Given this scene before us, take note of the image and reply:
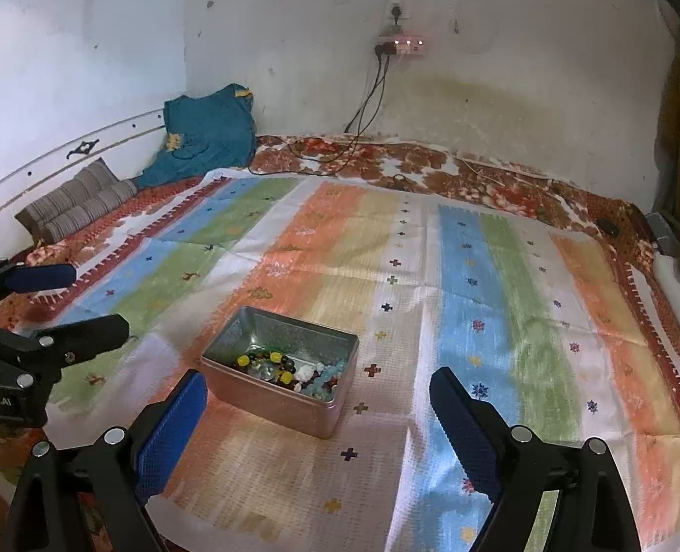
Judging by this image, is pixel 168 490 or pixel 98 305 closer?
pixel 168 490

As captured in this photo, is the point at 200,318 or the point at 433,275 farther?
the point at 433,275

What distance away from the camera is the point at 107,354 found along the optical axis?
1.026 feet

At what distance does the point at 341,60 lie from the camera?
907mm

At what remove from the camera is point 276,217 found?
2.123ft

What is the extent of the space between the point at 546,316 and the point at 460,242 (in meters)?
0.243

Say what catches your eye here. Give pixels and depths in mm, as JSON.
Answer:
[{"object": "tin", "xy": [270, 405], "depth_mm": 263}]

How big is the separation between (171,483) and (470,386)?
0.342 m

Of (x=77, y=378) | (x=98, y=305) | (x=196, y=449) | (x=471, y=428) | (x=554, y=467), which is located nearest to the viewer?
(x=554, y=467)

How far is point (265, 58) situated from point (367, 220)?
0.906 meters

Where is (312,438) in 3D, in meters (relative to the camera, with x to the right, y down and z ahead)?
(-0.025, 0.161, 0.267)

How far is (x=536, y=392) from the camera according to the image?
31.3 centimetres

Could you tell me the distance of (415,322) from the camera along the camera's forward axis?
41.0cm

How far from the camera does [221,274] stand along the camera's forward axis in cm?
48.0

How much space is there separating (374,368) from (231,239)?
38.1cm

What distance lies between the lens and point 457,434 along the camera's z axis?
8.6cm

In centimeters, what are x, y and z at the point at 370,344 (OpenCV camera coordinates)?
(3.9, 8.7, 37.9)

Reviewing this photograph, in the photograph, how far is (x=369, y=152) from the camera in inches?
39.58
